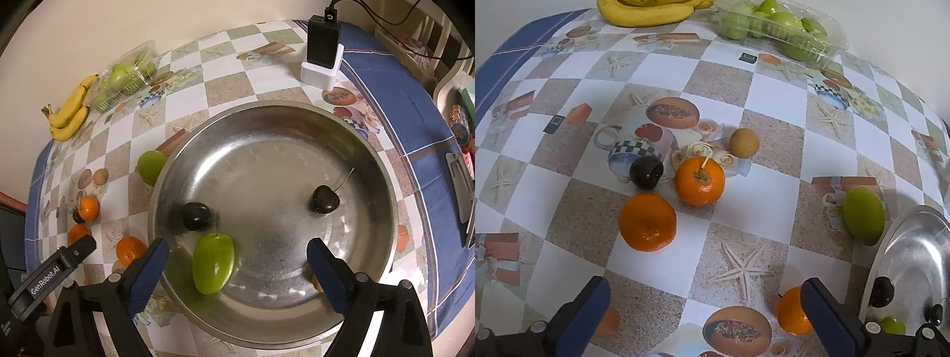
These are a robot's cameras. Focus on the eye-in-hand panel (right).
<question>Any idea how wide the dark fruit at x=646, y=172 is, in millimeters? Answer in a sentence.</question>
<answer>To fit around the dark fruit at x=646, y=172, the fingers should spread 25 millimeters.</answer>
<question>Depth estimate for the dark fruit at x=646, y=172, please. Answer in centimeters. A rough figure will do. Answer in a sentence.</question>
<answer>The range from the camera to the dark fruit at x=646, y=172 is 17 centimeters.</answer>
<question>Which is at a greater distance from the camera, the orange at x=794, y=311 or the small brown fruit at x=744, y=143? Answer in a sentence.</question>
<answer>Ranking the orange at x=794, y=311 and the small brown fruit at x=744, y=143 by depth, the farther comes out as the small brown fruit.</answer>
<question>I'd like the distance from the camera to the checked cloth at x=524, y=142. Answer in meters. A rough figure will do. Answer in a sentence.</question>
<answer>Measured from the camera, the checked cloth at x=524, y=142 is 0.20 meters away.</answer>
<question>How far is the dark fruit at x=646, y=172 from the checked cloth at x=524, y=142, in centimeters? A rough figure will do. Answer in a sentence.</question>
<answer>The straight-line distance between the dark fruit at x=646, y=172 and the checked cloth at x=524, y=142 is 17 centimeters.</answer>
